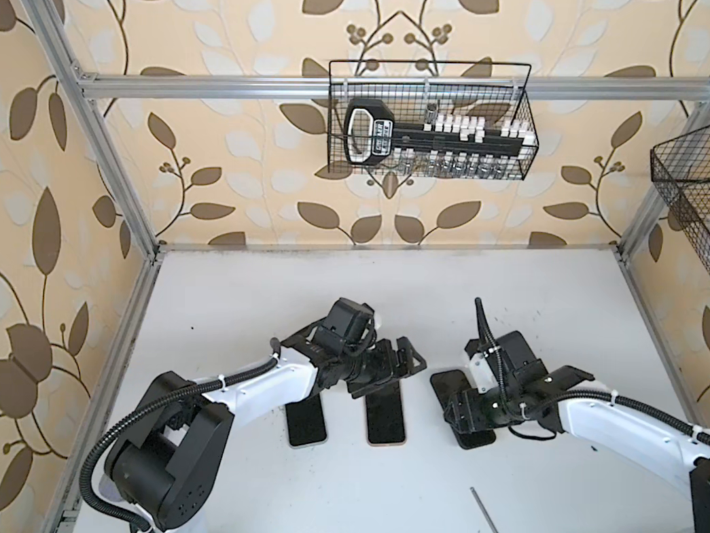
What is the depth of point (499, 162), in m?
0.882
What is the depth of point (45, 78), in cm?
88.0
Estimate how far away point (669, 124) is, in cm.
100.0
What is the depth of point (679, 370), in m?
1.062
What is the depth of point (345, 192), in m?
1.135
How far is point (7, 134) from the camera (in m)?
0.784
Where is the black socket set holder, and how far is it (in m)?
(449, 141), 0.838 m
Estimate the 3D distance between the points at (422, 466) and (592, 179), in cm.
72.7
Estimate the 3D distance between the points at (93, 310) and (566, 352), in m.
0.975
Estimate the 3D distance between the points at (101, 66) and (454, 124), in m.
0.658
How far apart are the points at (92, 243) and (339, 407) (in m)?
0.593
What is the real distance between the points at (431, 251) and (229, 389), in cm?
79.3
